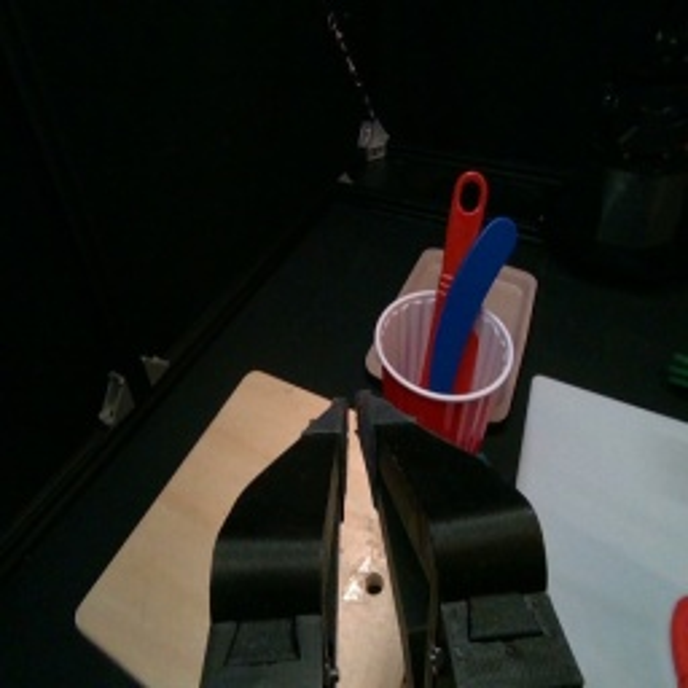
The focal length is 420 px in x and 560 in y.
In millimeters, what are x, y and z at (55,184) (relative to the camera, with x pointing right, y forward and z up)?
(-220, 313, 94)

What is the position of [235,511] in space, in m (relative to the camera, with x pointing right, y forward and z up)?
(-0.021, 0.080, -0.023)

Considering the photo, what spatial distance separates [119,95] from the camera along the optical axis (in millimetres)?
359

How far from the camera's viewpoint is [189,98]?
1.398 ft

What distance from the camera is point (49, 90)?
1.012ft

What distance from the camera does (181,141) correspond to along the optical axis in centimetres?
42.7

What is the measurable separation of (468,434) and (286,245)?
394 millimetres

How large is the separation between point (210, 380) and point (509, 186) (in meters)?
0.550

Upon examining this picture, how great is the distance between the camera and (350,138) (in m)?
0.762

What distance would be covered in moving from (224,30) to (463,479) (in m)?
0.485

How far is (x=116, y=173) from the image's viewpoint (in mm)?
371

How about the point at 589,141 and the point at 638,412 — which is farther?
the point at 589,141

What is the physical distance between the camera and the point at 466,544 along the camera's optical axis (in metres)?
0.071

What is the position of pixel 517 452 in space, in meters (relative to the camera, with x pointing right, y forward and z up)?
(0.154, 0.379, -0.070)

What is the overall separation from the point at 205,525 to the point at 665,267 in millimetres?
573

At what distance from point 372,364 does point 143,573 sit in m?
0.285

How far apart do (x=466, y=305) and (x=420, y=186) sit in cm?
46.2

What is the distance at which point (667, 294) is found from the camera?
0.511 m

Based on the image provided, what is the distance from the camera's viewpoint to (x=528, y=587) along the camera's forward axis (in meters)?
0.071

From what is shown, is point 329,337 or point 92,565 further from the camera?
point 329,337

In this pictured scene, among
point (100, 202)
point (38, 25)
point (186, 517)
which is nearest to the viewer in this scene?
point (186, 517)

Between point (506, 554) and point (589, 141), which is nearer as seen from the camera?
point (506, 554)

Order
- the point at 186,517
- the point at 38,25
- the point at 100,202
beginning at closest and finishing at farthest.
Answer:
the point at 186,517, the point at 38,25, the point at 100,202
